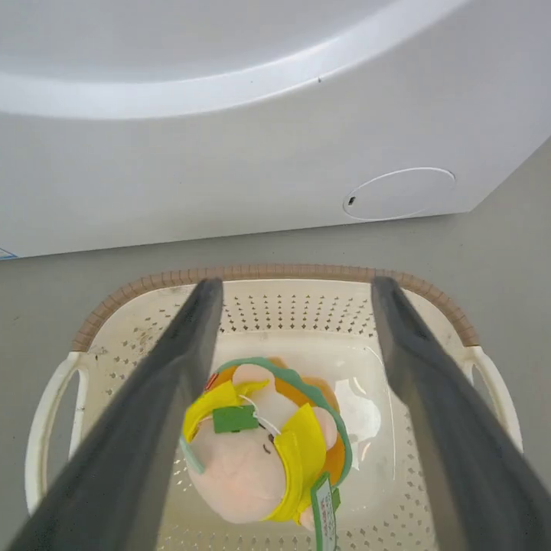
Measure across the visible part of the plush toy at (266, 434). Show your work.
Real size ≈ 12.2 cm
Endpoints: (260, 519), (273, 358)
Apparent size = √((273 − 260)² + (519 − 358)²) = 162 px
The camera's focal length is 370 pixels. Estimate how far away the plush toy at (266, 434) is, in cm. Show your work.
Depth = focal length × real size ÷ apparent size = 370 × 12.2 ÷ 162 = 27.9 cm
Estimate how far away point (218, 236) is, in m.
0.430
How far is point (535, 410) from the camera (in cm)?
40.7
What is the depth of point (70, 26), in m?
0.197
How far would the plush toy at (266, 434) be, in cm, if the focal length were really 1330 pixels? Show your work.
Depth = focal length × real size ÷ apparent size = 1330 × 12.2 ÷ 162 = 100.2 cm
